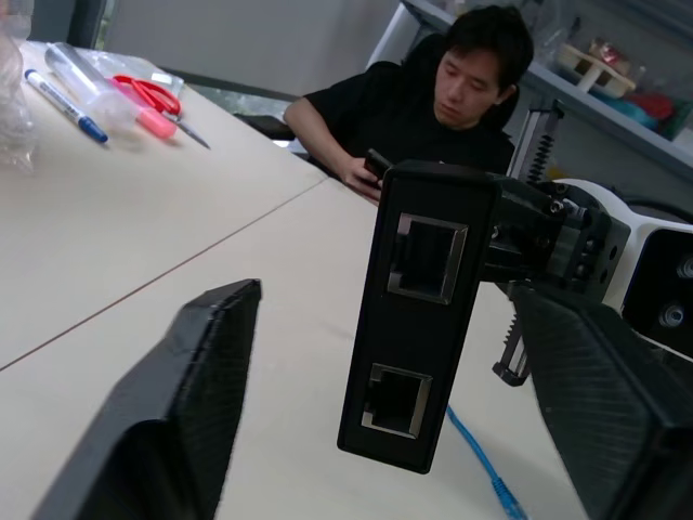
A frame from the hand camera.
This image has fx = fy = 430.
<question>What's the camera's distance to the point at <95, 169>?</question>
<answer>About 409 millimetres</answer>
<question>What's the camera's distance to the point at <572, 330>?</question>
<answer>About 77 millimetres</answer>
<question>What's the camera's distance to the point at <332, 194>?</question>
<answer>About 671 millimetres</answer>
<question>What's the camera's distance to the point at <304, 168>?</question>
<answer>About 712 millimetres</answer>
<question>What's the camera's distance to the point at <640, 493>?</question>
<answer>About 62 millimetres</answer>
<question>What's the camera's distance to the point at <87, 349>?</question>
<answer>About 246 millimetres</answer>
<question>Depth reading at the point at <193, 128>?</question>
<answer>About 617 millimetres</answer>
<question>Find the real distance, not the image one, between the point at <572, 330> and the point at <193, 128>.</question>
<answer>About 634 millimetres</answer>
